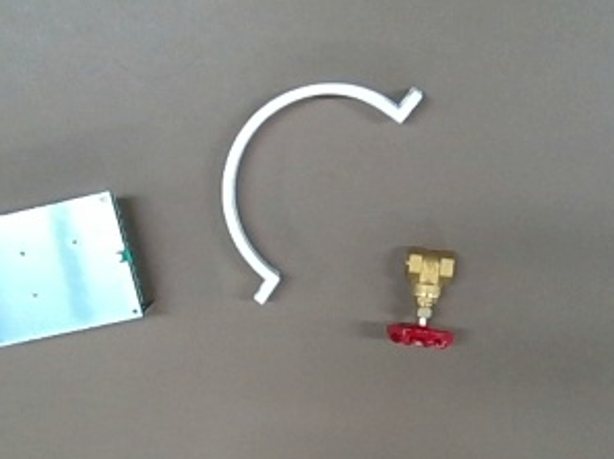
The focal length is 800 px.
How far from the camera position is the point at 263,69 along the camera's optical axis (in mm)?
612

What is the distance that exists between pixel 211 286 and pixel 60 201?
137 millimetres

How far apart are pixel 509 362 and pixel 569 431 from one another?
0.256 feet

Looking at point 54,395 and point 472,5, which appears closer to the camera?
point 472,5

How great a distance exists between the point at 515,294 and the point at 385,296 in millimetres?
103

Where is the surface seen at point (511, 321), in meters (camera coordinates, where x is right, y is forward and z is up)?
(0.162, 0.640, -0.074)

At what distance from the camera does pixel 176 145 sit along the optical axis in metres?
0.622

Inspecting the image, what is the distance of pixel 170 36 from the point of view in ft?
1.997

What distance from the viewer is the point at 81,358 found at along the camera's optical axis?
65.2cm

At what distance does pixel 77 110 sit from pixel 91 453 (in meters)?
0.286

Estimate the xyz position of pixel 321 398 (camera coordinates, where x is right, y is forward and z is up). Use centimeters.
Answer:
(1.2, 65.4, -13.9)

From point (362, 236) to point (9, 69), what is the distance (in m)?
0.302

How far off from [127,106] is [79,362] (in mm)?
213

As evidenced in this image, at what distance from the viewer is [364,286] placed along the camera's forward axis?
638mm

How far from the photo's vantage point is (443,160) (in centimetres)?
62.0

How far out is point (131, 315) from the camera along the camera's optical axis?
0.606m

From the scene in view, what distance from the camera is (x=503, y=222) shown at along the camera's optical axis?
62.7 centimetres

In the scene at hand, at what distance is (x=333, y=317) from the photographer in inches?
25.29

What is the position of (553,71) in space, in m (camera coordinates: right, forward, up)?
(0.183, 0.608, 0.118)

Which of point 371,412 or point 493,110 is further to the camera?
point 371,412

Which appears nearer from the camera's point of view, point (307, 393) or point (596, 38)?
point (596, 38)
